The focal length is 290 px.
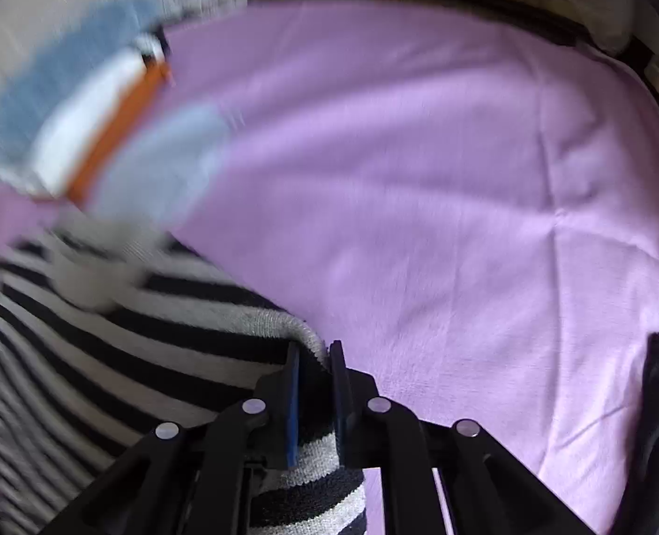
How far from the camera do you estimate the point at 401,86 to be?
197mm

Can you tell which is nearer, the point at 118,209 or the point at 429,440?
the point at 429,440

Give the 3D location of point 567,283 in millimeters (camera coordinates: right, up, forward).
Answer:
(153, -8, 138)

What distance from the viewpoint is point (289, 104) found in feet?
0.677

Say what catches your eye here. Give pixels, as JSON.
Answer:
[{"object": "striped sweater", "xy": [110, 346]}]

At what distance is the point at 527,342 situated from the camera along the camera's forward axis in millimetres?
131

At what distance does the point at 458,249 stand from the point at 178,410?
178 mm

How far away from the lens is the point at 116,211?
19.6 centimetres

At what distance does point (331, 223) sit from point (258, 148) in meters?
0.085

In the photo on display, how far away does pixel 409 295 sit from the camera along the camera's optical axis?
0.149 meters

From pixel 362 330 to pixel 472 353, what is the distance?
6.1 centimetres

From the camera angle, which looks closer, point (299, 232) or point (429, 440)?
point (429, 440)

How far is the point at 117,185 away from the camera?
0.682ft

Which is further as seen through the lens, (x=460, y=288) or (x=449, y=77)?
(x=449, y=77)

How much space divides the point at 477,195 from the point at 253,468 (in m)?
0.184

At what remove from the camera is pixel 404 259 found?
0.156 meters

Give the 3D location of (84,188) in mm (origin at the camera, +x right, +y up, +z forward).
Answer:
(-251, 86, 210)

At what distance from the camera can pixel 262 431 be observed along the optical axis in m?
0.067
